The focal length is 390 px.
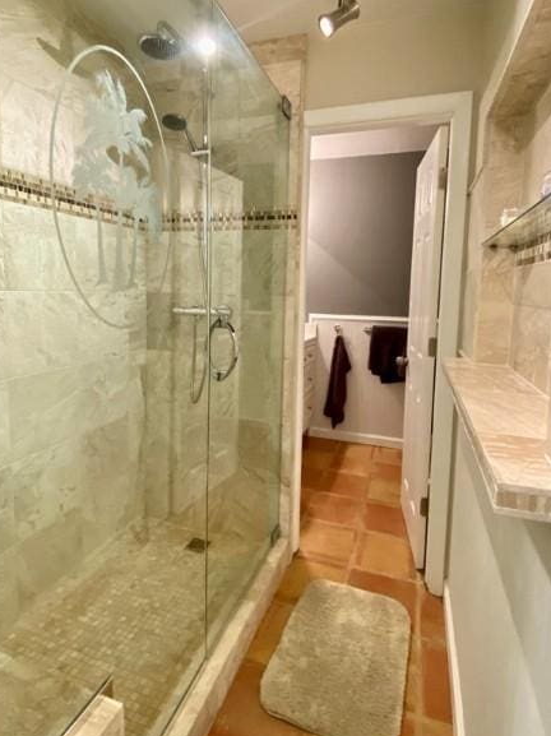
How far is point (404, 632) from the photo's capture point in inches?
65.8

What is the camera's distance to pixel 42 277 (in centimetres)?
145

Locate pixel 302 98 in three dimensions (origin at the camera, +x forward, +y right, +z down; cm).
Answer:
(166, 13, -126)

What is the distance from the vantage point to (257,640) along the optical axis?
1.64 metres

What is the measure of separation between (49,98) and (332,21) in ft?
3.42

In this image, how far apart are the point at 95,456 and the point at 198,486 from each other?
1.59 ft

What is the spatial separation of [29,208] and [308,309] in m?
2.52

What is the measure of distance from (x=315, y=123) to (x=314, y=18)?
408 mm

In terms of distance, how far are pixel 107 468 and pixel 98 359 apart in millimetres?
512

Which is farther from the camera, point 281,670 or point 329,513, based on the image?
point 329,513

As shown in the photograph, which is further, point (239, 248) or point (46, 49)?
point (239, 248)

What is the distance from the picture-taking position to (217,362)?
6.15 ft

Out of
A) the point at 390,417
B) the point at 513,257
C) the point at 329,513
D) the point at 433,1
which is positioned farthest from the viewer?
the point at 390,417

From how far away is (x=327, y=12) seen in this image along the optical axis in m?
1.47

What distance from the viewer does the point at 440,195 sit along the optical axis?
1.63 m

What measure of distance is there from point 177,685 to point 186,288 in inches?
57.4

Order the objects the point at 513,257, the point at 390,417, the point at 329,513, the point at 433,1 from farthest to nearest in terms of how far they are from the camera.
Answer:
1. the point at 390,417
2. the point at 329,513
3. the point at 433,1
4. the point at 513,257

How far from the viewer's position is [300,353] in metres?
1.95

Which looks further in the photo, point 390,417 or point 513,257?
point 390,417

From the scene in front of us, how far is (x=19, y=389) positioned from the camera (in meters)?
1.44

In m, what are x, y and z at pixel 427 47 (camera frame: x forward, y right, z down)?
(1.46, 0.64, -1.36)

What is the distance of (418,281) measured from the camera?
2012 mm

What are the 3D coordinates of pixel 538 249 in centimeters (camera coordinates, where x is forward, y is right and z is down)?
(93, 67, -31)
